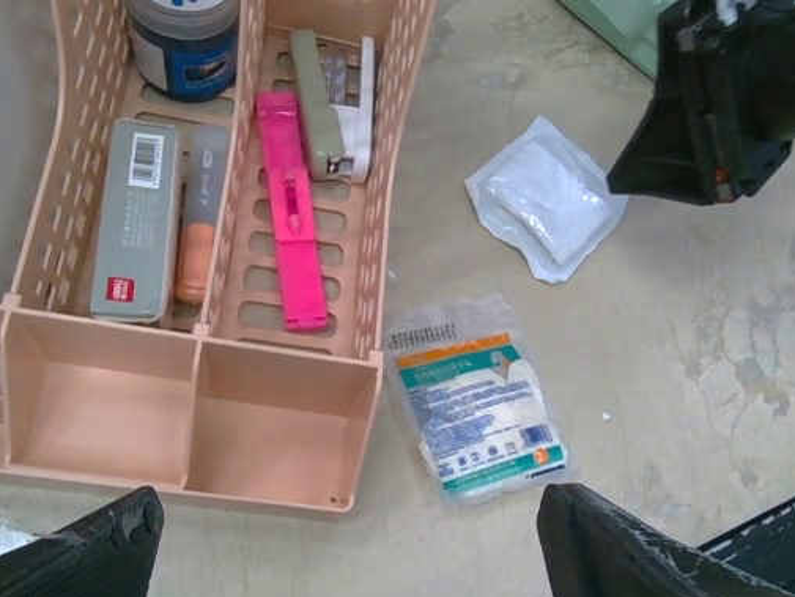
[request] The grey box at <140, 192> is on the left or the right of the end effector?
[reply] left
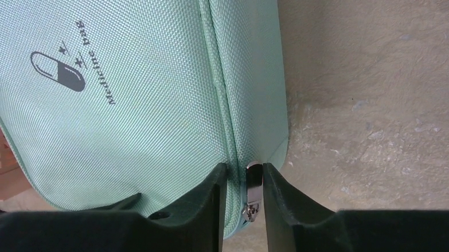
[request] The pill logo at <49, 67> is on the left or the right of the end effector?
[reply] left
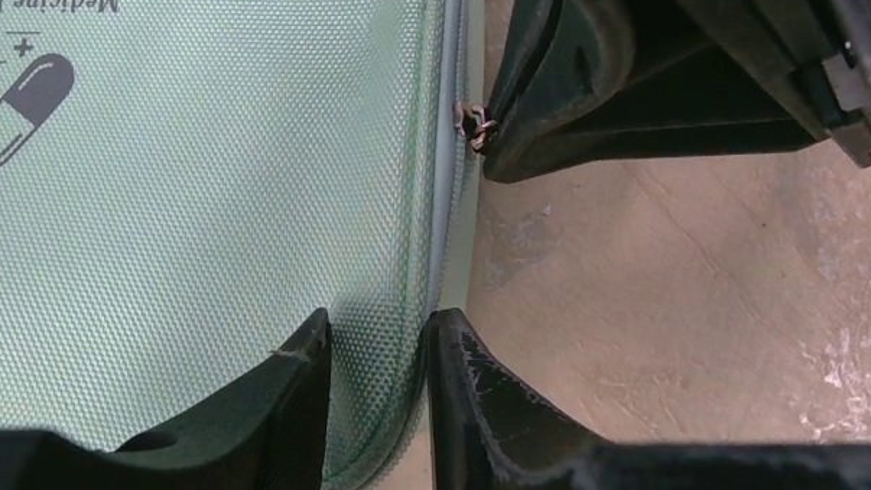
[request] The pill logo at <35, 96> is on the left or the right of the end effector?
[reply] left
